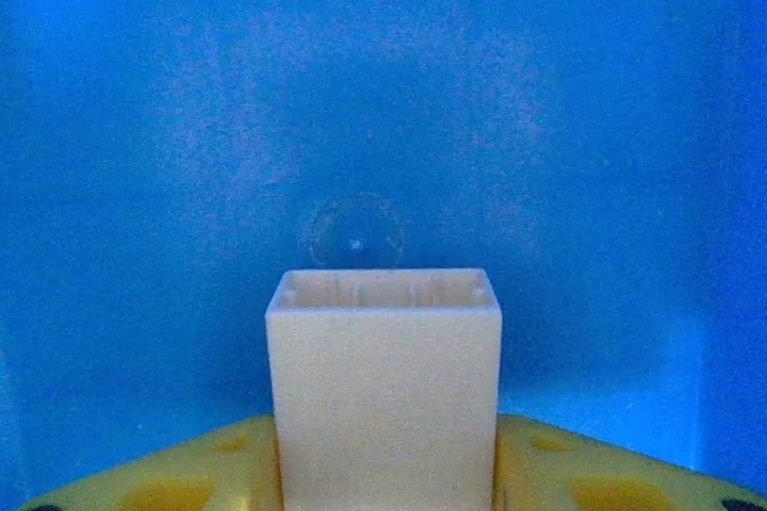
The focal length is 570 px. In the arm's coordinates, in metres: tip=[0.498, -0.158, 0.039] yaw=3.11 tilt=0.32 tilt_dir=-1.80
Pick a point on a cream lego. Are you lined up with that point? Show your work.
Cream lego: pixel (384, 402)
Where the gripper would land: (387, 445)
Error right in the picture ≈ -0.001 m
Error up in the picture ≈ 0.013 m
Picture right, in the arm's axes = (cos(yaw), sin(yaw)) = (cos(3.11), sin(3.11)) = (-1.000, 0.032)
Picture up, in the arm's axes = (-sin(yaw), cos(yaw)) = (-0.032, -1.000)
Move = error right × picture right + error up × picture up = -0.001 × (-1.000, 0.032) + 0.013 × (-0.032, -1.000) = (0.001, -0.013) m
Goal = tip + move = (0.498, -0.158) + (0.001, -0.013) = (0.499, -0.171) m
Distance to move = √(0.001² + (-0.013)²) = 0.013 m
Lined up (within 0.02 m)? 0.013 < 0.02, so yes
